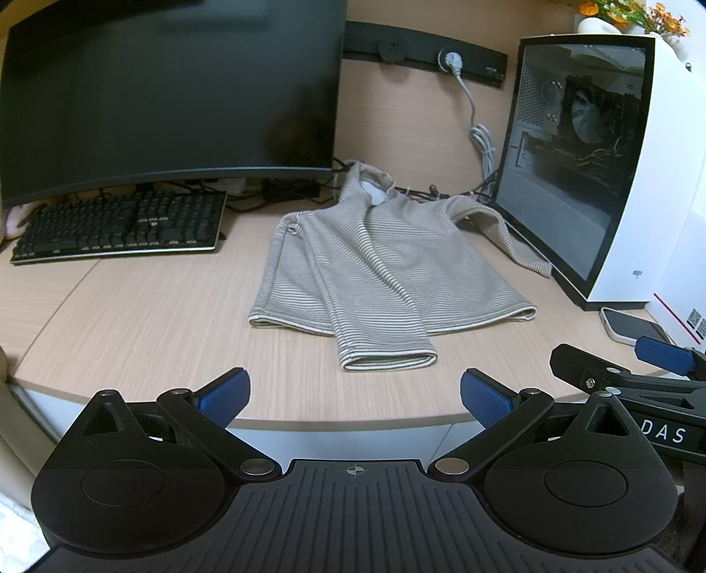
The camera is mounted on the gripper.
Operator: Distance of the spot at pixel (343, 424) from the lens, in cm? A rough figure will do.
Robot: 25 cm
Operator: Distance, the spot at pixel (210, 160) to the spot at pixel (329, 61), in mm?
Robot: 230 mm
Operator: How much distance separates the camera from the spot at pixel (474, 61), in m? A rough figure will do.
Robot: 0.53 m
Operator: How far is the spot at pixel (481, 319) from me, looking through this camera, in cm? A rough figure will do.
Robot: 36 cm
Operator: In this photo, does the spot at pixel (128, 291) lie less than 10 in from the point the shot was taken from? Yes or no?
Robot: no
